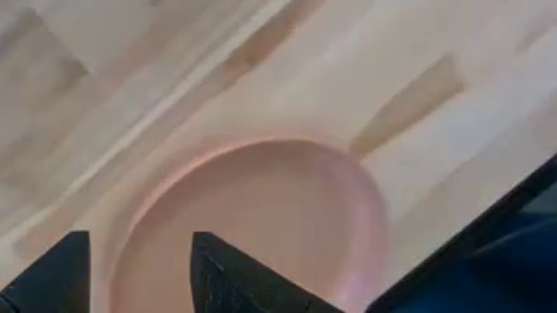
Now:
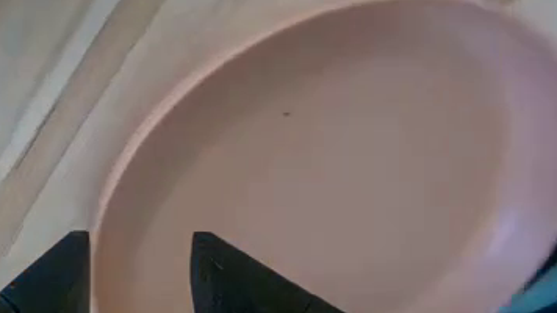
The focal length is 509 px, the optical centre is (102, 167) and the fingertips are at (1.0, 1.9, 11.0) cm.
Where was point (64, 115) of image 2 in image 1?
[122, 161]
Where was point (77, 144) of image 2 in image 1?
[122, 182]
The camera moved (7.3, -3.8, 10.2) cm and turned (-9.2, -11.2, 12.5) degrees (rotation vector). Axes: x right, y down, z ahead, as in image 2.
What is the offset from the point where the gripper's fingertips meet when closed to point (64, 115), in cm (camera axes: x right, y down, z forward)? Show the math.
Same point in image 1: (122, 161)
Lens distortion: small
Corrected for the turn = (122, 161) rotated by (9.2, 11.2, -12.5) degrees = (213, 62)
Shift in x = 213 - 64 = 149 px
Pixels from centre = 213 - 102 = 111 px
Depth = (focal length * move right - pixels from centre * move ahead) / shift = (509 * 7.3 - 111 * 10.2) / 149 = (3715.7 - 1132.2) / 149 = 2583.5 / 149 = 17.3 cm
Right of the camera = (x - centre x) * depth / focal length = (64 - 102) * 17.3 / 509 = -1.3 cm
Down from the camera = (y - centre y) * depth / focal length = (115 - 167) * 17.3 / 509 = -1.8 cm
From the fingertips = (right, down, depth) - fingertips = (-1.3, -1.8, 17.3) - (1.0, 1.9, 11.0) = (-2.3, -3.7, 6.3) cm
Between the fingers? no
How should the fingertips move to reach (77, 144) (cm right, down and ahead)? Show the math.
Same point in image 1: (122, 182)
Lens distortion: small
Corrected for the turn = (122, 182) rotated by (9.2, 11.2, -12.5) degrees = (218, 84)
Shift in x = 218 - 77 = 141 px
Pixels from centre = 218 - 102 = 116 px
Depth = (focal length * move right - pixels from centre * move ahead) / shift = (509 * 7.3 - 116 * 10.2) / 141 = (3715.7 - 1183.2) / 141 = 2532.5 / 141 = 18.0 cm
Right of the camera = (x - centre x) * depth / focal length = (77 - 102) * 18.0 / 509 = -0.9 cm
Down from the camera = (y - centre y) * depth / focal length = (144 - 167) * 18.0 / 509 = -0.8 cm
From the fingertips = (right, down, depth) - fingertips = (-0.9, -0.8, 18.0) - (1.0, 1.9, 11.0) = (-1.9, -2.7, 7.0) cm
Between the fingers? no
